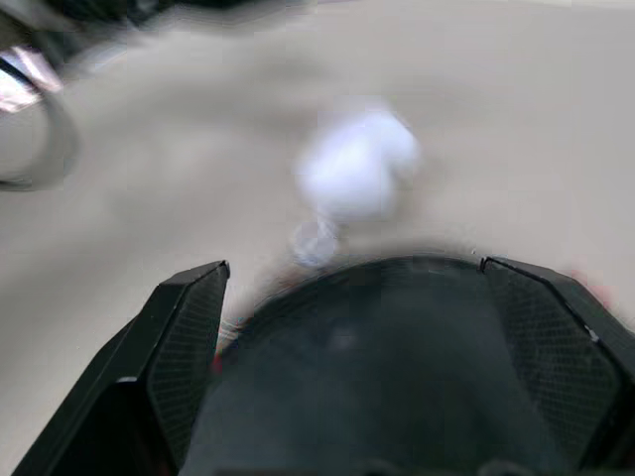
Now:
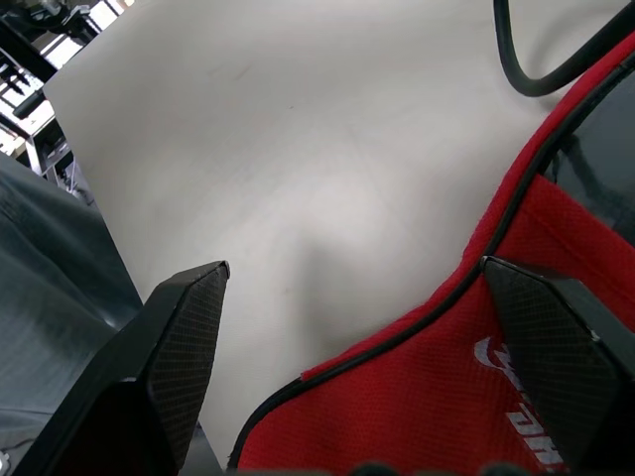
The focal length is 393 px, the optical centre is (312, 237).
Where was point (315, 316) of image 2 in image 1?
out of view
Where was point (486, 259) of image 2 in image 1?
on the gripper
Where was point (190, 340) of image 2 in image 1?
on the gripper
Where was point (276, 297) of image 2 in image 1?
out of view
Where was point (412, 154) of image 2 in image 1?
hidden
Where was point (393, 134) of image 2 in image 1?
hidden
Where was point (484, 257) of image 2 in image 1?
on the gripper
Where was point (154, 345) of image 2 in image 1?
on the gripper
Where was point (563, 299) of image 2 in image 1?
on the gripper
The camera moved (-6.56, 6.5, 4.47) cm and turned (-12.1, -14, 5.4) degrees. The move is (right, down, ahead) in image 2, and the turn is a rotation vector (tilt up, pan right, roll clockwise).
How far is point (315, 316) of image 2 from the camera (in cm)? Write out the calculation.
Match in image 1: out of view, so can't triangulate
Estimated depth ≈ 14.2 cm
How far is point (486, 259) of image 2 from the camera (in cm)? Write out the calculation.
Match in image 1: it moves with the camera, so can't triangulate
Estimated depth ≈ 10.1 cm
